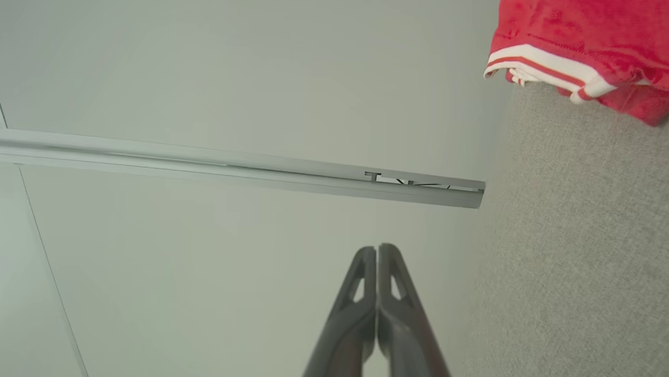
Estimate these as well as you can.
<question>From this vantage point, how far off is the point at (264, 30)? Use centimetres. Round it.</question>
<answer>I'd say 67cm.</answer>
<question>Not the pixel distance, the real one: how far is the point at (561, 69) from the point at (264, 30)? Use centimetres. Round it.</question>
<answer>That's roughly 59cm.</answer>
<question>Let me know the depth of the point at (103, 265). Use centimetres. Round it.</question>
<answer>87cm from the camera.</answer>
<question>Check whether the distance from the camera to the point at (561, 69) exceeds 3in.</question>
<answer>Yes.</answer>
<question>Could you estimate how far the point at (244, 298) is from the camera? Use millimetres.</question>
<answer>Close to 880mm.</answer>
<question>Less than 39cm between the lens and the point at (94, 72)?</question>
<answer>No.</answer>
